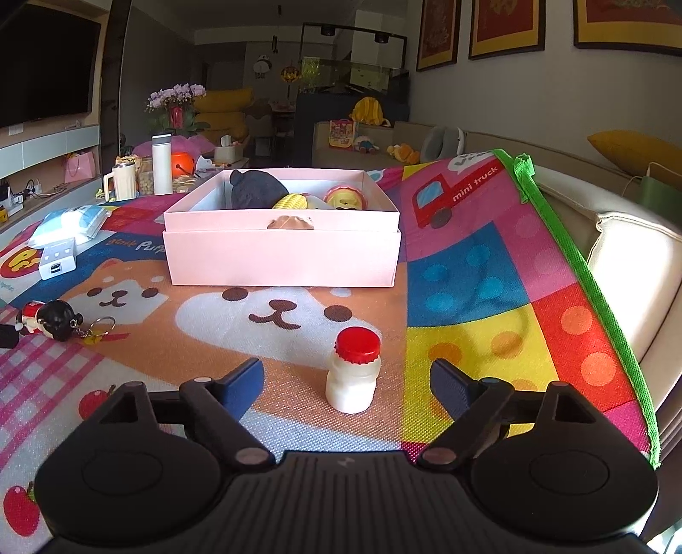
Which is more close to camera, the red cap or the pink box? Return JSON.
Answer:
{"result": "red cap"}
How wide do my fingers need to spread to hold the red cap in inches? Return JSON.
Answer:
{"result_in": 0.8}
